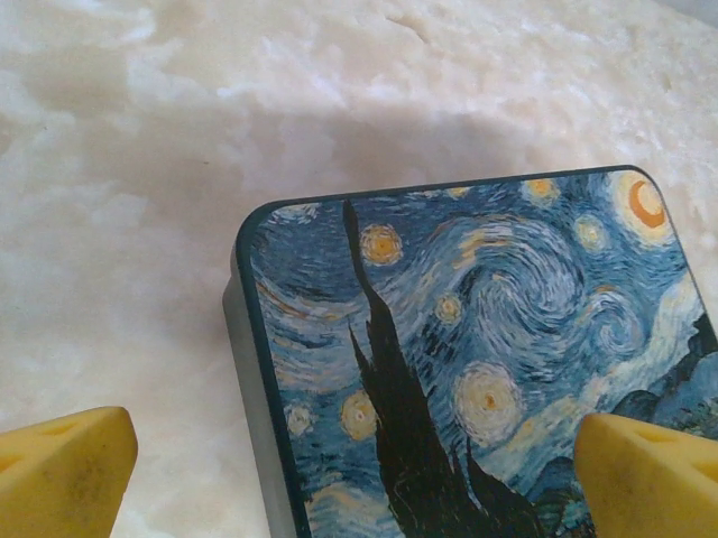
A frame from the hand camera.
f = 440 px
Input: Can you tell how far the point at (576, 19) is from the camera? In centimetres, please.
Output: About 32.0cm from the camera.
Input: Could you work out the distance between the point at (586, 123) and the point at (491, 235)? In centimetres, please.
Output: I'd say 20.8cm.
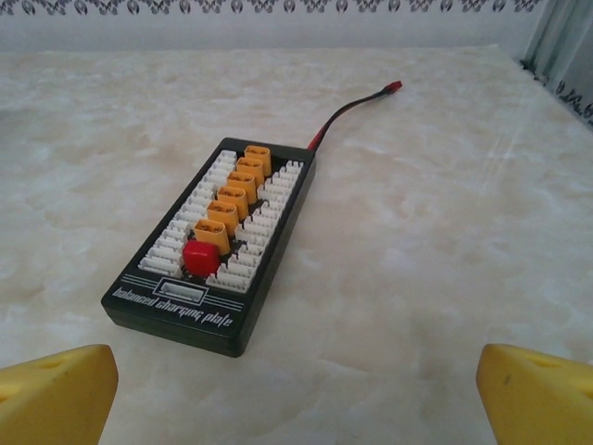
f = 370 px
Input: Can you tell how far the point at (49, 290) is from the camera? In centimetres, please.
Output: About 18.9cm from the camera.
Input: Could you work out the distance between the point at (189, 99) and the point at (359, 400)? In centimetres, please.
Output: I'd say 29.6cm.
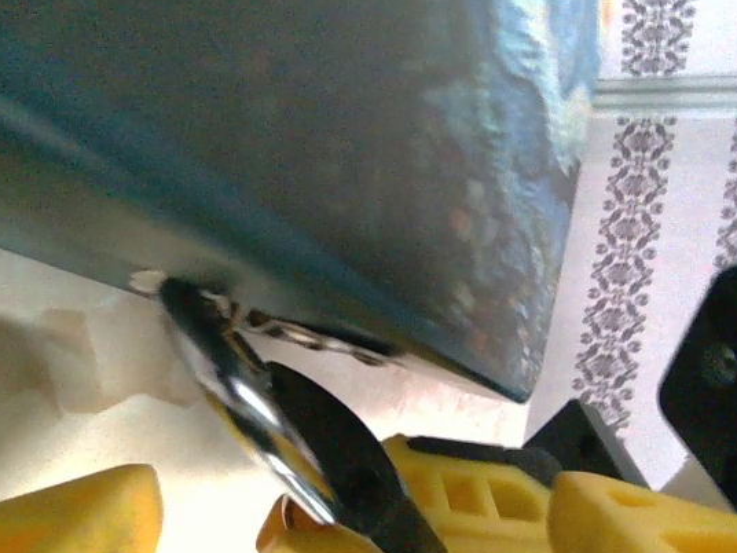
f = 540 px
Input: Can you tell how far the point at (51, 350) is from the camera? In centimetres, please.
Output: About 9.8cm from the camera.
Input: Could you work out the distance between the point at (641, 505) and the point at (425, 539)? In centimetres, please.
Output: I'd say 3.4cm.
